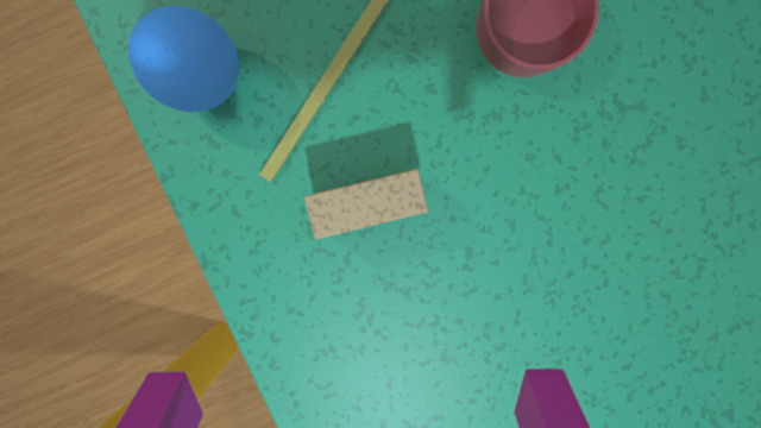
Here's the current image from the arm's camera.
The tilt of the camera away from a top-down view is 4 degrees.
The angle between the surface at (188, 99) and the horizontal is 65 degrees.
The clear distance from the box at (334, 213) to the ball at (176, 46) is 75 mm.
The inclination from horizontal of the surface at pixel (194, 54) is 34 degrees.
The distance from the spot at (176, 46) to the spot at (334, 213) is 118 mm.
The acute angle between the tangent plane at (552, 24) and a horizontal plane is 0 degrees.
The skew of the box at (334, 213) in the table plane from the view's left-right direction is 14 degrees.
